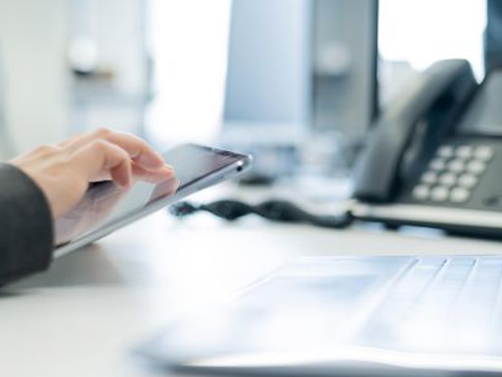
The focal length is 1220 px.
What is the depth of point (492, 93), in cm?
139.7
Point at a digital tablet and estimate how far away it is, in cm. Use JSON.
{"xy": [143, 195], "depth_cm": 109.6}
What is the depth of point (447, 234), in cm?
130.1
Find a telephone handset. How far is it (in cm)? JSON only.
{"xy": [407, 124], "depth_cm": 139.1}
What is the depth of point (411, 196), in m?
1.352
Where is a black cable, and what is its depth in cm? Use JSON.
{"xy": [263, 211], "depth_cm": 142.9}
